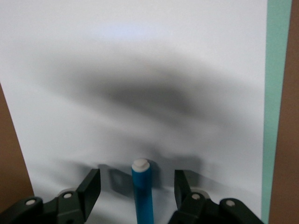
I want to touch the blue marker near (142, 196). How should I move, in my own frame (centimetres)? Roughly is fine.
Answer:
0 cm to the right, 1 cm down, 1 cm back
